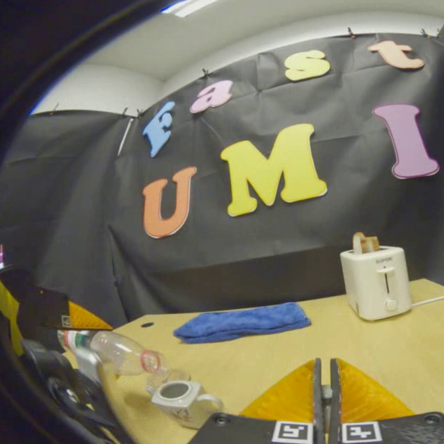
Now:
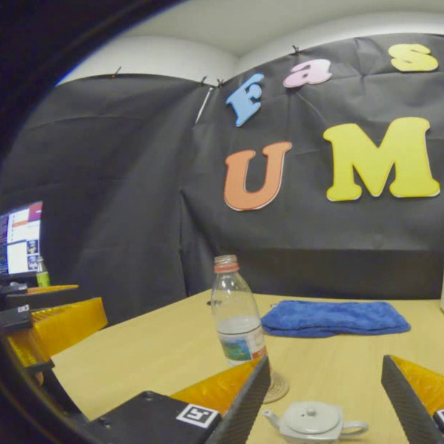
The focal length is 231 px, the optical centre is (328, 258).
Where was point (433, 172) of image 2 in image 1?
[319, 172]
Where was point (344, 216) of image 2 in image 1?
[244, 228]
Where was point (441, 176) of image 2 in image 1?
[327, 175]
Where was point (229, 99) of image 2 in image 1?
[145, 130]
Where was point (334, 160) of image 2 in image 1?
[231, 178]
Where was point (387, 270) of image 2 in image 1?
[290, 272]
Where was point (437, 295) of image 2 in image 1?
[343, 289]
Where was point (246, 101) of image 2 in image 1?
[159, 130]
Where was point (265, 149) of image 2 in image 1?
[174, 176]
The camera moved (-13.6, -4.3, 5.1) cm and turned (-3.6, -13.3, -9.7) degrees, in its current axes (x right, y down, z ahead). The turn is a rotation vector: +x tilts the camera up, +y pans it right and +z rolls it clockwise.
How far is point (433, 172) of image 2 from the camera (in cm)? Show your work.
Same point in image 1: (319, 172)
Lens distortion: too large to triangulate
Depth ≈ 61.1 cm
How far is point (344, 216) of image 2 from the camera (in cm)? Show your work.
Same point in image 1: (244, 228)
Lens distortion: too large to triangulate
Depth ≈ 73.1 cm
